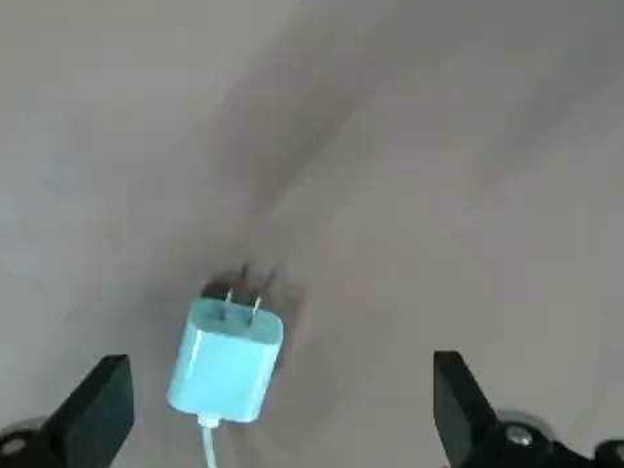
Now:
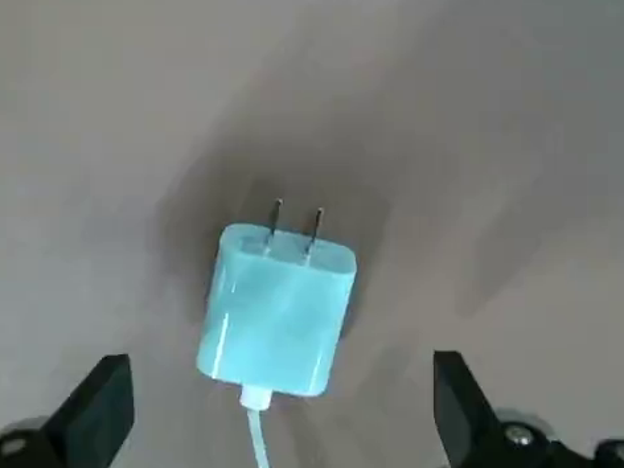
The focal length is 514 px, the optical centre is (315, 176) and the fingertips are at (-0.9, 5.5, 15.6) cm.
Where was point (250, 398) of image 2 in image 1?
[205, 423]
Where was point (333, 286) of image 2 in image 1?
[264, 352]
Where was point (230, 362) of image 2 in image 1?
[191, 398]
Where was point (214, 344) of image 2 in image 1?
[181, 382]
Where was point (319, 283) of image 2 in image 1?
[254, 350]
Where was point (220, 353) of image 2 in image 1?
[185, 394]
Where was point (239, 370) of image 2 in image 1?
[198, 406]
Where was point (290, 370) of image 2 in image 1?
[233, 405]
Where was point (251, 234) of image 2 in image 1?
[210, 310]
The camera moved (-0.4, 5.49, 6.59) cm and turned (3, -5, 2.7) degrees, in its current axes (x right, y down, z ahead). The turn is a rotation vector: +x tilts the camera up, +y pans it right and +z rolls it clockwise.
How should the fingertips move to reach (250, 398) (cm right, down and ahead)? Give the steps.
In image 1: (205, 423)
Lens distortion: small
With the camera's turn undone = (205, 423) rotated by (-3, 5, -2.7) degrees = (261, 457)
Shift in y = 457 - 398 = 59 px
Pixels from centre = 457 - 176 = 281 px
Depth = (focal length · move down - pixels from centre · move ahead) / shift = (514 · 5.49 - 281 · 6.59) / 59 = (2821.86 - 1851.79) / 59 = 970.07 / 59 = 16.4 cm
Right of the camera = (x - centre x) · depth / focal length = (250 - 315) · 16.4 / 514 = -2.1 cm
Down from the camera = (y - centre y) · depth / focal length = (398 - 176) · 16.4 / 514 = 7.1 cm
From the fingertips = (right, down, depth) - fingertips = (-2.1, 7.1, 16.4) - (-0.9, 5.5, 15.6) = (-1.2, 1.6, 0.8) cm
If I closed now, would that point be between the fingertips? maybe
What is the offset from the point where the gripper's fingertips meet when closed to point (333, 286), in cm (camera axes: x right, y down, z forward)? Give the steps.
In image 1: (264, 352)
Lens distortion: small
With the camera's turn undone = (264, 352) rotated by (-3, 5, -2.7) degrees = (318, 383)
Shift in y = 383 - 286 = 97 px
Pixels from centre = 383 - 176 = 207 px
Depth = (focal length · move down - pixels from centre · move ahead) / shift = (514 · 5.49 - 207 · 6.59) / 97 = (2821.86 - 1364.13) / 97 = 1457.73 / 97 = 15.0 cm
Right of the camera = (x - centre x) · depth / focal length = (333 - 315) · 15.0 / 514 = 0.5 cm
Down from the camera = (y - centre y) · depth / focal length = (286 - 176) · 15.0 / 514 = 3.2 cm
From the fingertips = (right, down, depth) - fingertips = (0.5, 3.2, 15.0) - (-0.9, 5.5, 15.6) = (1.4, -2.3, -0.6) cm
If I closed now, would that point be between the fingertips? no
